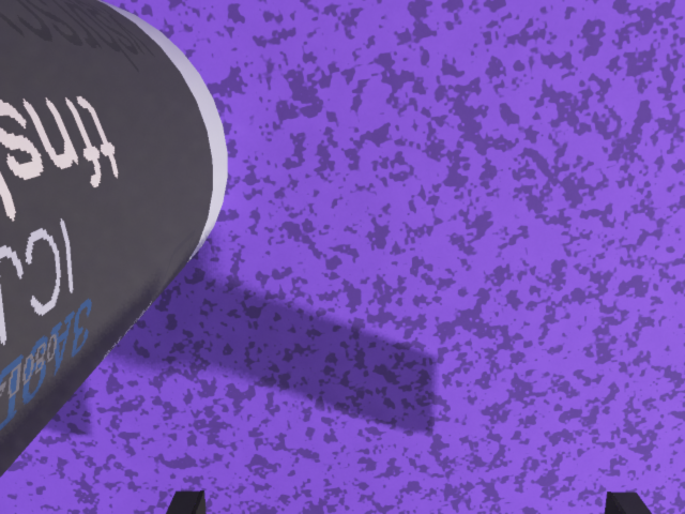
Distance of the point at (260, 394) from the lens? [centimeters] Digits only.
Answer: 14.0
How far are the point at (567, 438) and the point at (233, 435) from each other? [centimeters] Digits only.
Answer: 8.1
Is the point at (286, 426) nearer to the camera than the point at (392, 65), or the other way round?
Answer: point at (392, 65)
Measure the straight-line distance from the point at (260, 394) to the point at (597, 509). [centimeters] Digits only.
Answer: 9.0
